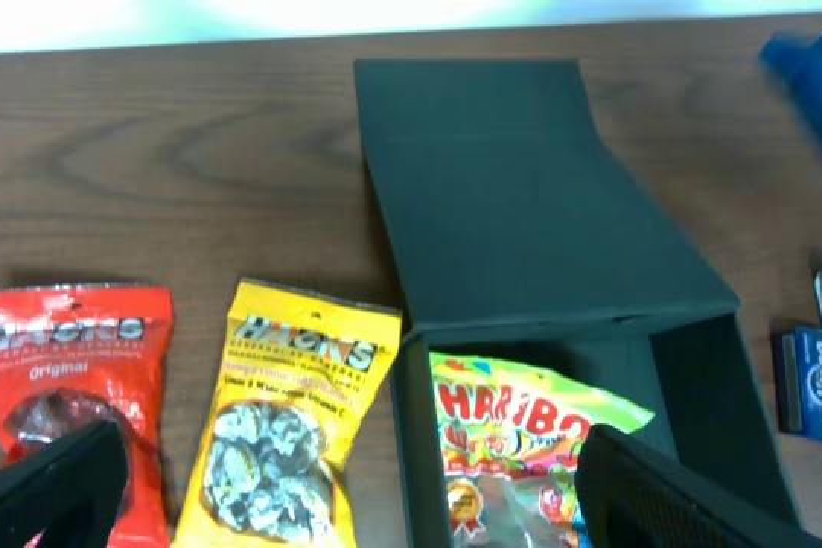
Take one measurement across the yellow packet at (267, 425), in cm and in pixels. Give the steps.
Physical size ≈ 8.5 cm
Opposite edges: (210, 413), (352, 443)
Size in pixels = sqrt((352 - 210)^2 + (443 - 413)^2) = 145 px
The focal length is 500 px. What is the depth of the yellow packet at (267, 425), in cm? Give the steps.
Depth = focal length * physical size / size in pixels = 500 * 8.5 / 145 = 29.3 cm
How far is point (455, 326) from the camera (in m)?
0.268
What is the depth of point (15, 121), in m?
0.359
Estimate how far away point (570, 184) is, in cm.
35.9
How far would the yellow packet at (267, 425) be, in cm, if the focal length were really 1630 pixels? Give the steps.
Depth = focal length * physical size / size in pixels = 1630 * 8.5 / 145 = 95.6 cm
